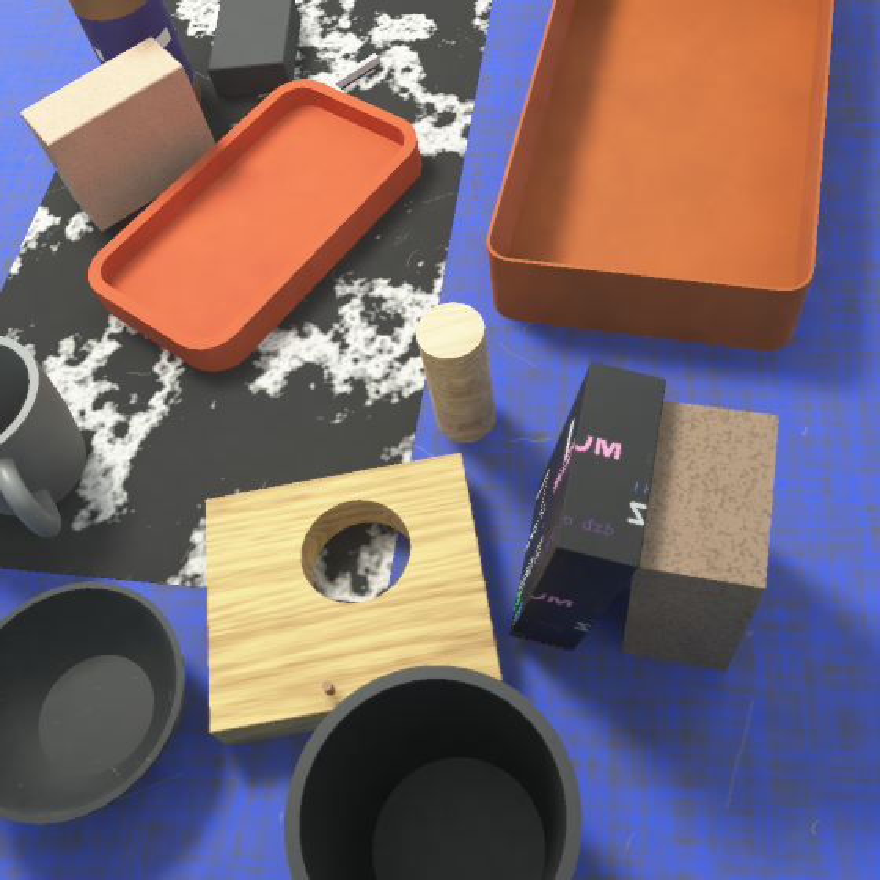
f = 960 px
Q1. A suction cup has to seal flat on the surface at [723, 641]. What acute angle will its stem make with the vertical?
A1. about 90°

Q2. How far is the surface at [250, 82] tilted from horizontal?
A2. about 90°

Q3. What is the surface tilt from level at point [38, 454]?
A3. about 86°

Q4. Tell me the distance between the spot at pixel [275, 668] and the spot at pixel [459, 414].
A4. about 142 mm

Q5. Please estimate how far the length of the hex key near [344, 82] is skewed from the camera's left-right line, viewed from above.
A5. about 39°

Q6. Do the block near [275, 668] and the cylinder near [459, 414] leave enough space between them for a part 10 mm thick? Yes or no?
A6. yes

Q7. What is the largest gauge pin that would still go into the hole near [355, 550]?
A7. about 50 mm

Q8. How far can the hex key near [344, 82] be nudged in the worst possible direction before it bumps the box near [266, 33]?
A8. about 21 mm

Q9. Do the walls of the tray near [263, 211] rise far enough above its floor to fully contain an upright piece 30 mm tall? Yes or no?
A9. no

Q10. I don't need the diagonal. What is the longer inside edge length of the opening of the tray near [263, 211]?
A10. about 177 mm

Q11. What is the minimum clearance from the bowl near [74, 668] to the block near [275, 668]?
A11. about 10 mm

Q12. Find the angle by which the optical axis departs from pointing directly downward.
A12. about 31°

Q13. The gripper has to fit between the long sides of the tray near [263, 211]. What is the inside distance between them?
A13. about 94 mm

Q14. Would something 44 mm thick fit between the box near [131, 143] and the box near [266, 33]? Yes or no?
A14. no

